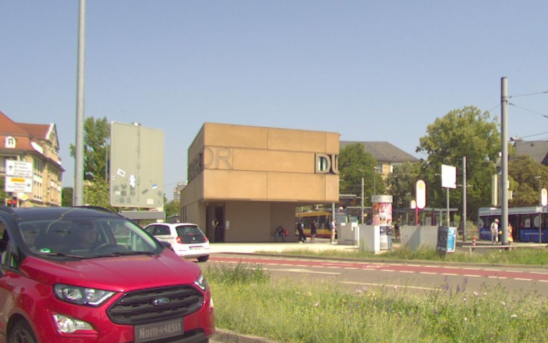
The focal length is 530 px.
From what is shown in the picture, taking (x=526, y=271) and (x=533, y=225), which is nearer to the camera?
(x=526, y=271)

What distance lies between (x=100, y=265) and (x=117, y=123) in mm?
6259

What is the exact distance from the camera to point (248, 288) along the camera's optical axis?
8908mm

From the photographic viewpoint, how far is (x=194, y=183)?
39.9 m

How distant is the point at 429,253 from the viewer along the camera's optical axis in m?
18.6

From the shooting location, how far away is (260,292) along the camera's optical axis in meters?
8.79

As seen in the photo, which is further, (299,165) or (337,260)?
(299,165)

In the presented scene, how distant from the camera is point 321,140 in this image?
119 ft

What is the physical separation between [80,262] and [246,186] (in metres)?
29.6

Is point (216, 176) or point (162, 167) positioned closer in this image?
point (162, 167)

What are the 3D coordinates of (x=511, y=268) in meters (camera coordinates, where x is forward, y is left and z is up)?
(16.04, -7.62, -3.01)

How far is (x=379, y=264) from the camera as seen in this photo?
18516mm

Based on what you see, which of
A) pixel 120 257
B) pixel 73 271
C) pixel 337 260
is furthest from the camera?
pixel 337 260

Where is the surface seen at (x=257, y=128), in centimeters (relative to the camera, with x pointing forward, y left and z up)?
(3533, 106, 270)

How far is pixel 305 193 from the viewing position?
117 feet

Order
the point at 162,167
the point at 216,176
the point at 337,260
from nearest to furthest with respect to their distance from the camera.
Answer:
the point at 162,167, the point at 337,260, the point at 216,176

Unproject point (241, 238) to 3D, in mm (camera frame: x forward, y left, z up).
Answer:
(37975, 2229, -4632)

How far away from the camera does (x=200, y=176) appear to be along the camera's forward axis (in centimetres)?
3598

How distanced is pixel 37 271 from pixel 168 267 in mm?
1109

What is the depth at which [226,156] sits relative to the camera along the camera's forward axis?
3475cm

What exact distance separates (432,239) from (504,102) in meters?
6.09

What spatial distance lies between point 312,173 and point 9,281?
31.2 meters

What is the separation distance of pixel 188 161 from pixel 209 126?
1125 centimetres
